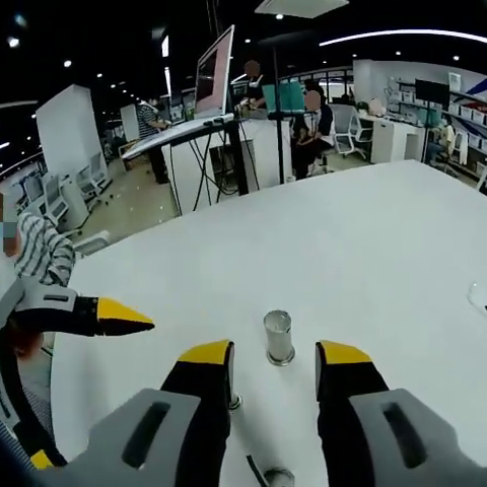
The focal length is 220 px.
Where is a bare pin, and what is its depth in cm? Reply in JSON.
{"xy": [279, 336], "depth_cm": 14.1}
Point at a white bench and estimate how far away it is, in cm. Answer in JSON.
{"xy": [381, 255], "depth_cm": 27.6}
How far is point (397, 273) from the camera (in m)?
0.245
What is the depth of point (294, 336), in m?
0.200
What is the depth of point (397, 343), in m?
0.171
